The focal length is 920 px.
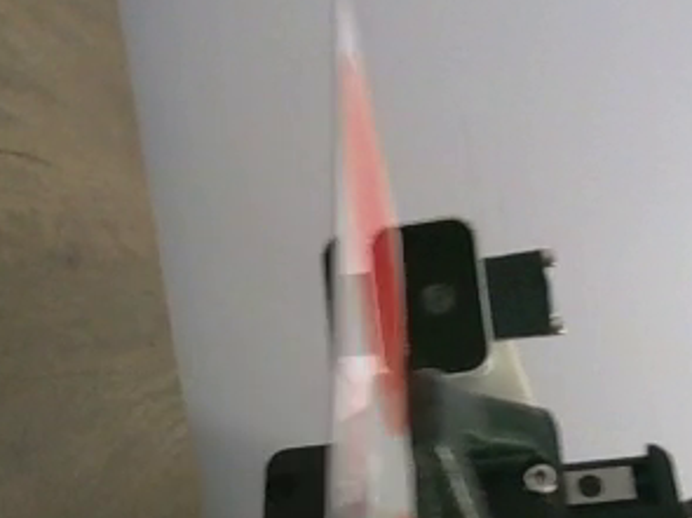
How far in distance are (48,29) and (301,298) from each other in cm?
28.0

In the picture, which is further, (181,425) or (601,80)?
(601,80)

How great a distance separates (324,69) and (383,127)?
6.5cm

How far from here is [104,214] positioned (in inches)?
22.93

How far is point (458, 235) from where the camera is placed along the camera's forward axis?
0.241 m

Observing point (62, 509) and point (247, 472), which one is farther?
point (247, 472)

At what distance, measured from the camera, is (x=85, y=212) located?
552mm

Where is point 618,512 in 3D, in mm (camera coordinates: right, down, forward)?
(64, 60, 213)

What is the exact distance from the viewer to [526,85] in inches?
28.01

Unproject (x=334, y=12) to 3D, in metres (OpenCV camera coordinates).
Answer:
(-0.010, -0.188, 0.729)

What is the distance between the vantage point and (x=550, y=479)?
0.638 feet

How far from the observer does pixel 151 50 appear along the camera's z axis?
2.428 feet

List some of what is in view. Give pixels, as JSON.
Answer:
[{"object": "held card", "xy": [367, 430]}]

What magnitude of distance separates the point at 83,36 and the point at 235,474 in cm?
34.7

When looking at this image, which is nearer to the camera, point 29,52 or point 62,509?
point 62,509

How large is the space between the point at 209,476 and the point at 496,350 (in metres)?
0.526

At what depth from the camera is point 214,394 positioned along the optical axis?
2.374 feet

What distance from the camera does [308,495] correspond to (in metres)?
0.216
